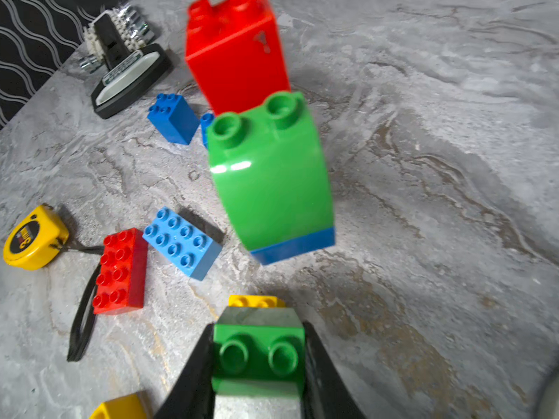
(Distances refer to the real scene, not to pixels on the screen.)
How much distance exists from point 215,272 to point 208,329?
4.17 inches

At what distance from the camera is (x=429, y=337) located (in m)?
0.146

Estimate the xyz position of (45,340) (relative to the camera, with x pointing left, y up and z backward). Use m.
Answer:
(0.213, -0.111, -0.196)

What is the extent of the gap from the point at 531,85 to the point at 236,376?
10.78 inches

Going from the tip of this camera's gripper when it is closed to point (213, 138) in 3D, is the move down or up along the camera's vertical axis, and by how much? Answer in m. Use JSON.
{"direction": "up", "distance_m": 0.069}

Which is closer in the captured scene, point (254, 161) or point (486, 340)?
point (254, 161)

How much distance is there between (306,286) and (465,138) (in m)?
0.159

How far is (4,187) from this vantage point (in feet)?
1.017

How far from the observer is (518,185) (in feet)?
0.556

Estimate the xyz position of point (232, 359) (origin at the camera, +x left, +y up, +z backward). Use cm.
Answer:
(1.7, -4.7, -8.0)

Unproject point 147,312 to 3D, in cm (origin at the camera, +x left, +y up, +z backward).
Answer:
(11.0, -8.0, -18.7)

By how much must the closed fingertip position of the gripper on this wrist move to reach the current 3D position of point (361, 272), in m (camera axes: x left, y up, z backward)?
(-0.063, 0.009, -0.072)

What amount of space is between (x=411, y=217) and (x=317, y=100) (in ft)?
0.450

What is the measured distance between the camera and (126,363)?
17.4cm

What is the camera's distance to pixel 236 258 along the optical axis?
190 mm

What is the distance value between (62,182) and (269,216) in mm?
352

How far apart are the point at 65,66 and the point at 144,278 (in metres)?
0.511

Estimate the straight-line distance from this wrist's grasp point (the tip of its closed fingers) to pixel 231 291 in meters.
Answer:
0.090

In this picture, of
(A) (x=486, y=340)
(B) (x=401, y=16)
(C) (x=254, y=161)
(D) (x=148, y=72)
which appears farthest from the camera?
(D) (x=148, y=72)

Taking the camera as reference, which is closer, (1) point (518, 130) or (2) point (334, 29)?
(1) point (518, 130)

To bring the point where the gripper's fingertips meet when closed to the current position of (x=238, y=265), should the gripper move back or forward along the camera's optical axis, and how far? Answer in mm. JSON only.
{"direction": "forward", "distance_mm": 91}

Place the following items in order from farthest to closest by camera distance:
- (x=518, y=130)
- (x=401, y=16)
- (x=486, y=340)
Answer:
(x=401, y=16) > (x=518, y=130) > (x=486, y=340)

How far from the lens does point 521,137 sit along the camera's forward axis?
18.2 centimetres

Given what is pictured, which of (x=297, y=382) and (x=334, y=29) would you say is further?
(x=334, y=29)

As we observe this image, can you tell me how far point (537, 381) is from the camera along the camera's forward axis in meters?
0.131

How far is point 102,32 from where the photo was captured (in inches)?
16.04

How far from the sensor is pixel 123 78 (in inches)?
12.65
